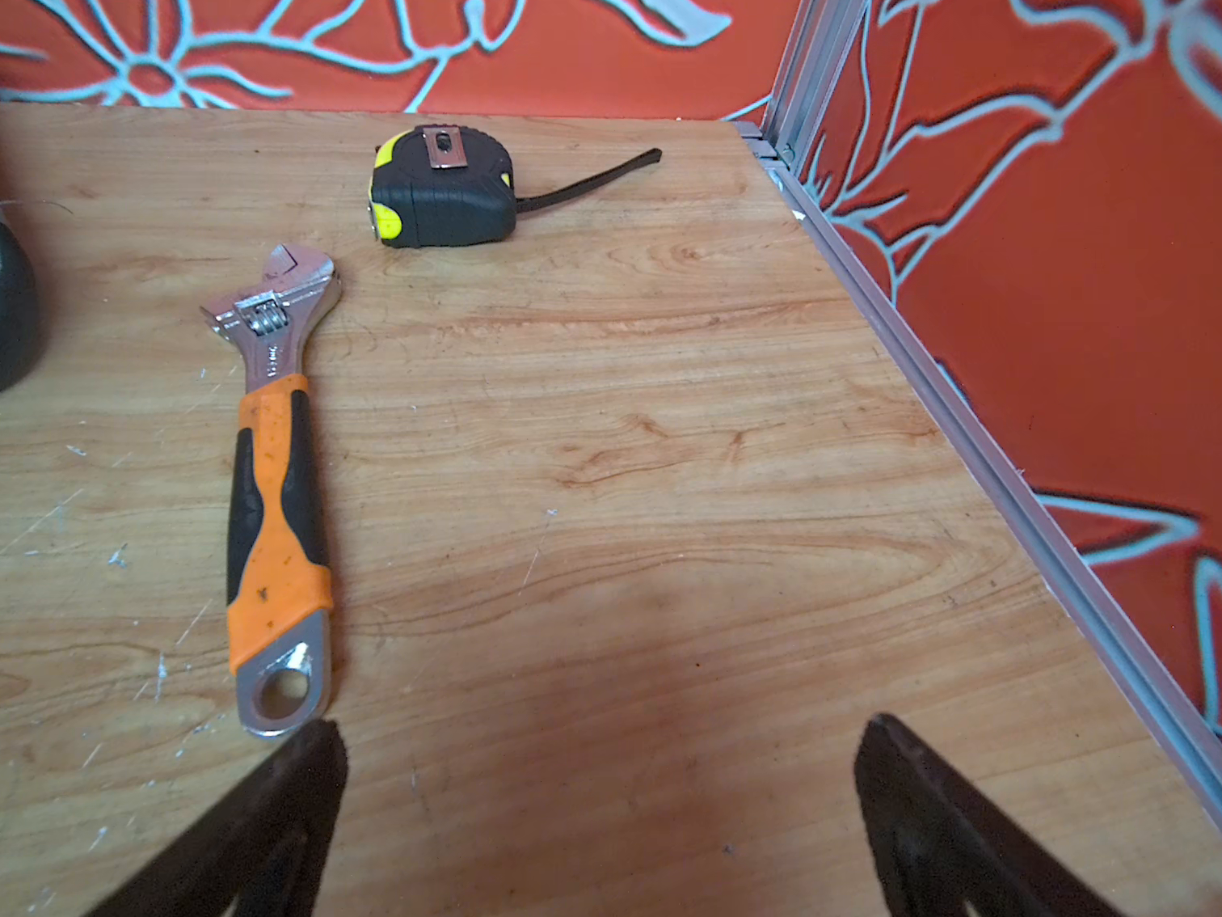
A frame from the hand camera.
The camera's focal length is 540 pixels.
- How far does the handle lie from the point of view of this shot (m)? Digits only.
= 0.173
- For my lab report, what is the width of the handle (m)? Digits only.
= 0.029
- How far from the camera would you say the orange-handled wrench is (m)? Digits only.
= 0.237
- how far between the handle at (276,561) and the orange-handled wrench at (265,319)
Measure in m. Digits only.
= 0.114
